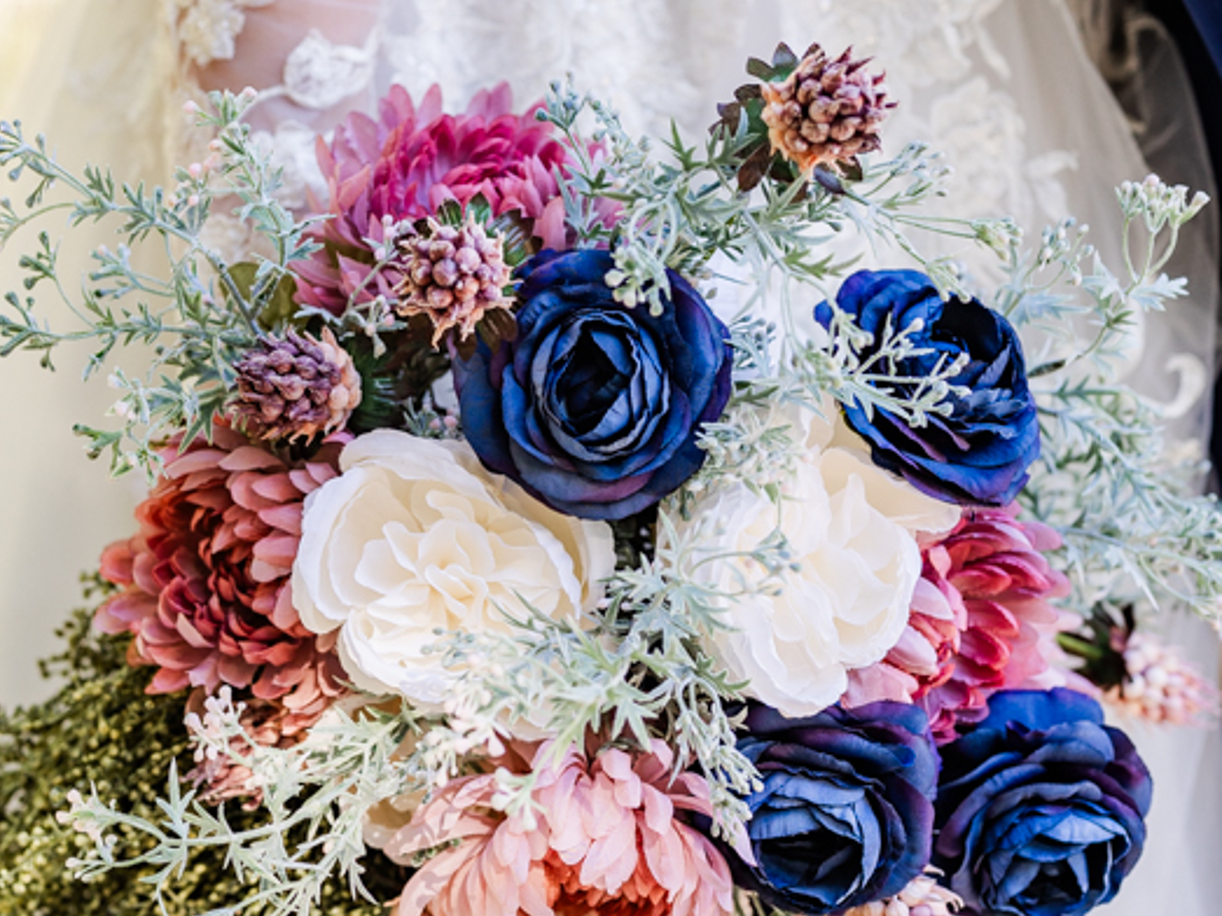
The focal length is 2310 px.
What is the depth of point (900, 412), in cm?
68.9
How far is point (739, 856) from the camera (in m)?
0.703
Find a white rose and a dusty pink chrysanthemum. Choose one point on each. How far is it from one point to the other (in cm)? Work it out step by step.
White rose: at (431, 559), depth ~ 68.1 cm
Dusty pink chrysanthemum: at (571, 854), depth ~ 65.3 cm
Difference in the image plane ~ 9.0 cm
Depth difference = 68.1 - 65.3 = 2.8 cm
Distance = sqrt(difference in the image plane**2 + depth difference**2) = sqrt(9.0**2 + 2.8**2) = 9.4 cm
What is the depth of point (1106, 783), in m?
0.725
